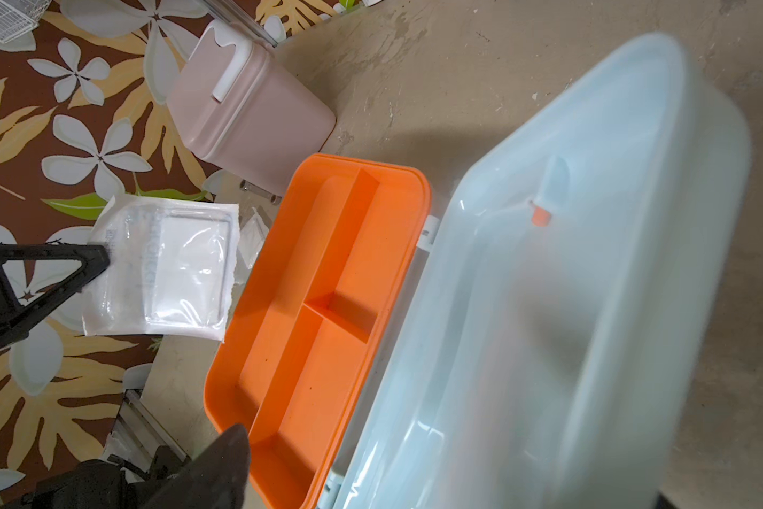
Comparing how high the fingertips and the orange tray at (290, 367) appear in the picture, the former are lower.
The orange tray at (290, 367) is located 19.8 centimetres from the end effector's fingertips.
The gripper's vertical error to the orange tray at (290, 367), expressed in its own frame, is 11.3 centimetres down.
